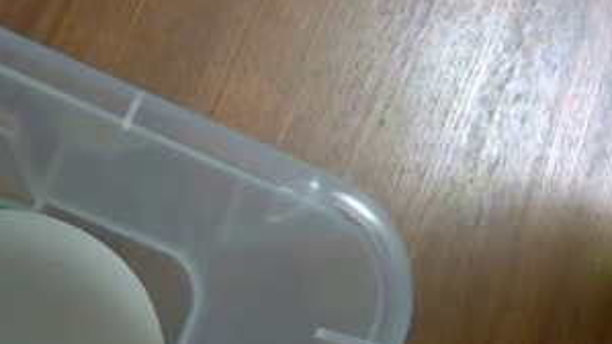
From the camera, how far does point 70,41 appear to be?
26.3 centimetres

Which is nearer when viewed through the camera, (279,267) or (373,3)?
(279,267)

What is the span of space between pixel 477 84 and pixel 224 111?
121 mm

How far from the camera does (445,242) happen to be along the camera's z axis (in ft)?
1.01

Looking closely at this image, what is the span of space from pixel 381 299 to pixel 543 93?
221 millimetres

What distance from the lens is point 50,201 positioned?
0.25 meters

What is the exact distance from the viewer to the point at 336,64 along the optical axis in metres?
0.30

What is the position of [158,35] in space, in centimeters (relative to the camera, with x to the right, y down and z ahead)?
(-6.2, -5.6, 27.6)

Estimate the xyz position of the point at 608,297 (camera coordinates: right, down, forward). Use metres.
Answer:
(0.141, 0.061, 0.335)

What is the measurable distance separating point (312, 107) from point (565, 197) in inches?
5.14

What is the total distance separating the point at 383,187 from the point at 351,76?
5.1cm

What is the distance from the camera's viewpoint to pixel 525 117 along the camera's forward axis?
332 mm

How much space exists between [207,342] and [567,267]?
175mm

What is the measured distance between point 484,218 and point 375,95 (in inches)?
2.95

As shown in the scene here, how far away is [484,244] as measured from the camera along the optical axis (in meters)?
0.32

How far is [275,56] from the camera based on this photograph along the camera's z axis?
293mm

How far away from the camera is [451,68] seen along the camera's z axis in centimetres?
32.2

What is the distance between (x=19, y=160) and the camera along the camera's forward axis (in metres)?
0.25

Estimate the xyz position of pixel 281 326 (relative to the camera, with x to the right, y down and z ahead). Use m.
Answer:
(-0.011, 0.065, 0.276)
